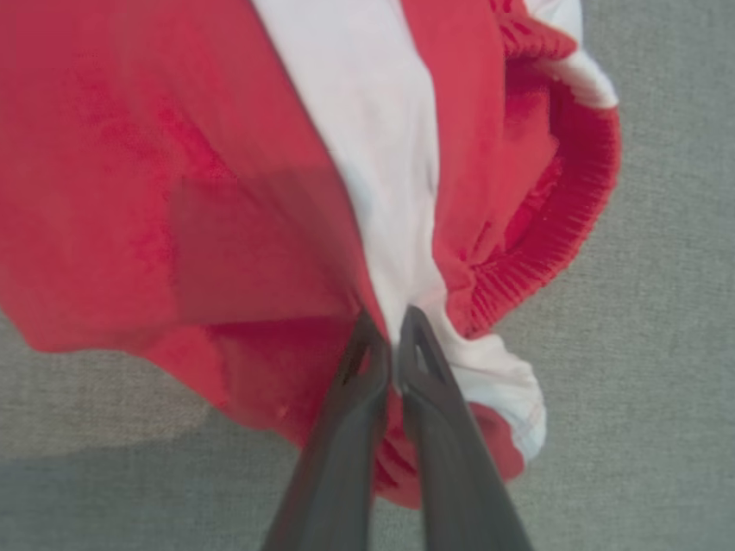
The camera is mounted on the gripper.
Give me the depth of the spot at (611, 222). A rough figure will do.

6 in, roughly.

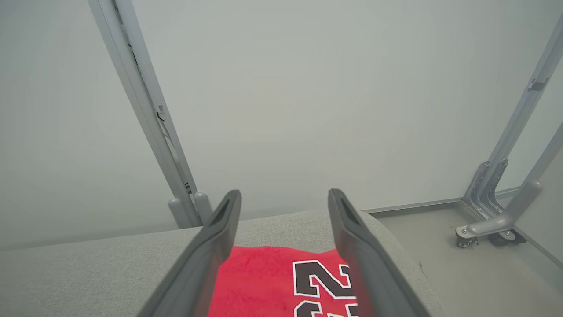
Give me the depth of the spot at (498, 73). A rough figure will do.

22 in, roughly.

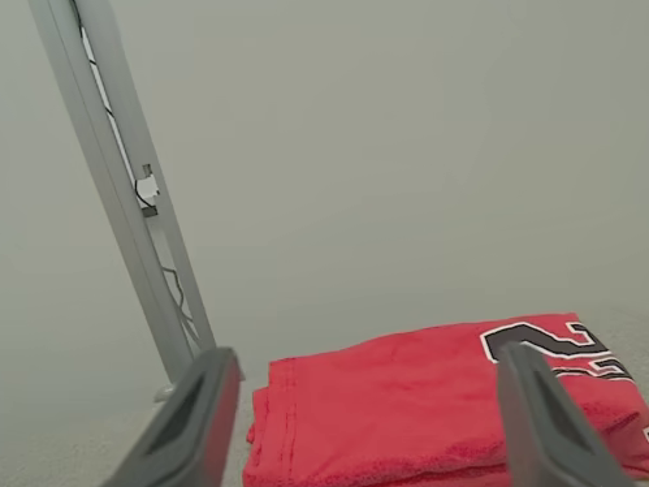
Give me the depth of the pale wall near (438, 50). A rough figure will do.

29 in, roughly.

